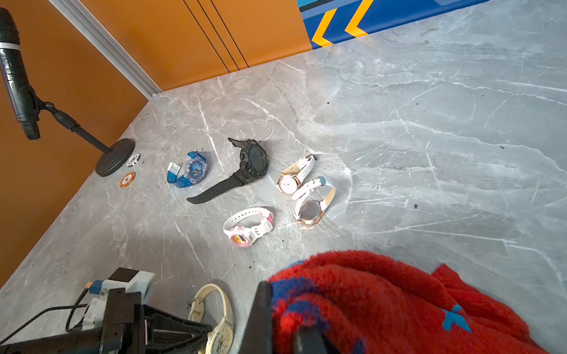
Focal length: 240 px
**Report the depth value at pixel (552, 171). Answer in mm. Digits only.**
217

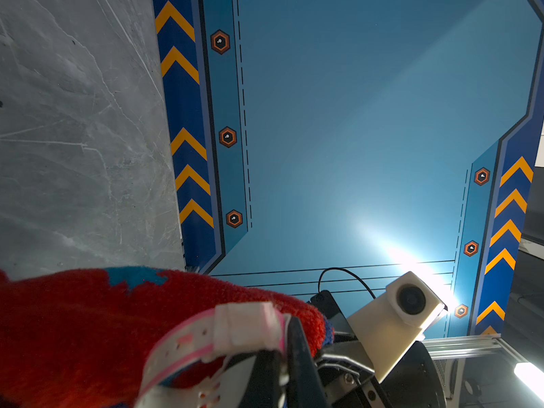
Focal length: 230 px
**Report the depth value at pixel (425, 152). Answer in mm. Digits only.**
570

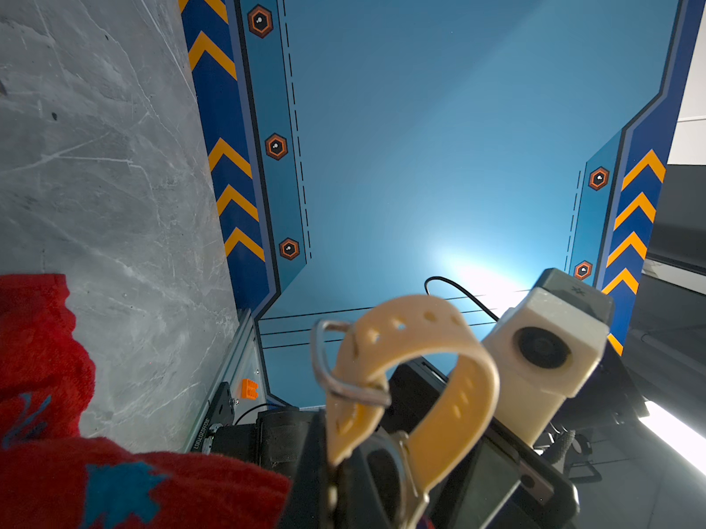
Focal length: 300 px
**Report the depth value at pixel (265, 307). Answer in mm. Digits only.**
673

